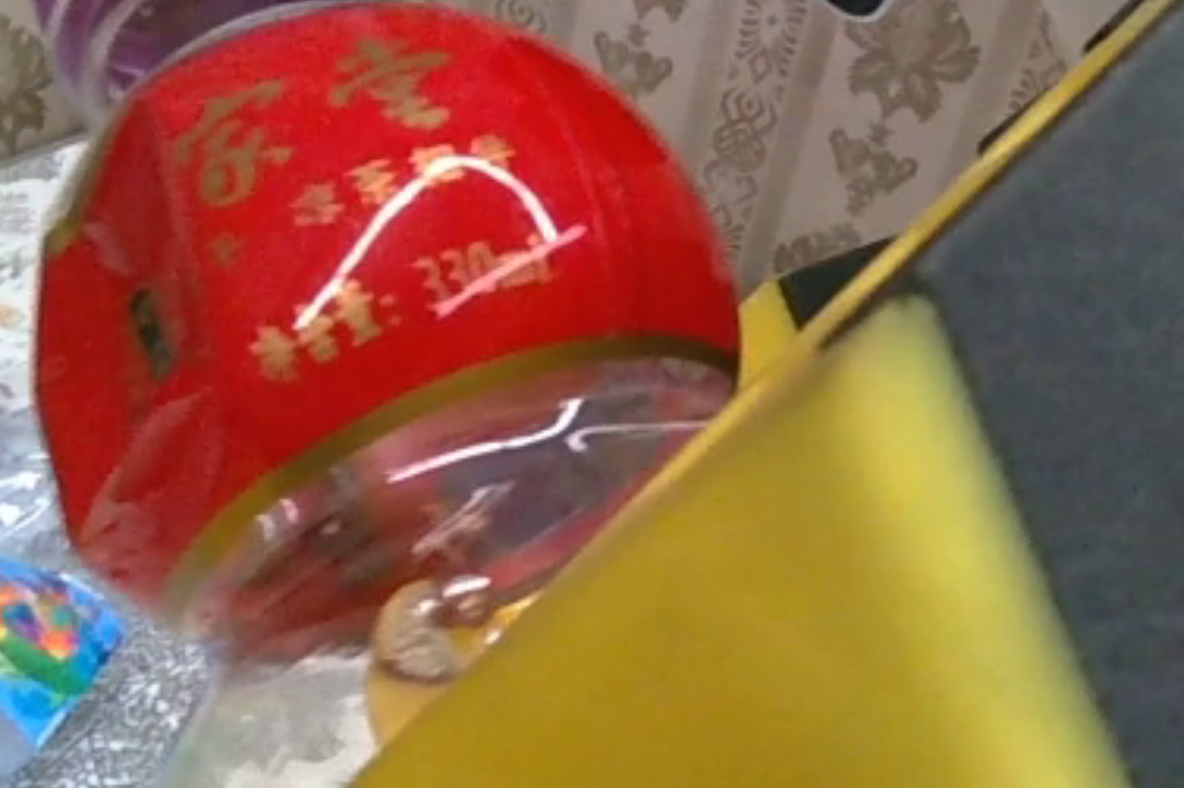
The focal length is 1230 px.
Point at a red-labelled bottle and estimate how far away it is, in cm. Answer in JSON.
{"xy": [387, 293], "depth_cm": 8.3}
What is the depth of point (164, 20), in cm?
10.2
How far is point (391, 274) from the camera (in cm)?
8.3
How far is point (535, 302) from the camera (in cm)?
8.8
